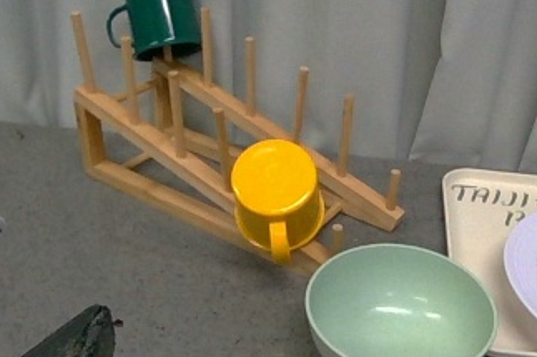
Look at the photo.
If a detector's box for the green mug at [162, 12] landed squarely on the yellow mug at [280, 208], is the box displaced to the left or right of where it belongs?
right
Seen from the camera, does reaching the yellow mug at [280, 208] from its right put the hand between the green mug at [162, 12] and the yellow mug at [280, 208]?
no
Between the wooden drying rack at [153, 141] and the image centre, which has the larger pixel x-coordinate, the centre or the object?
the centre
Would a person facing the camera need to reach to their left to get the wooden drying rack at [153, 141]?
no
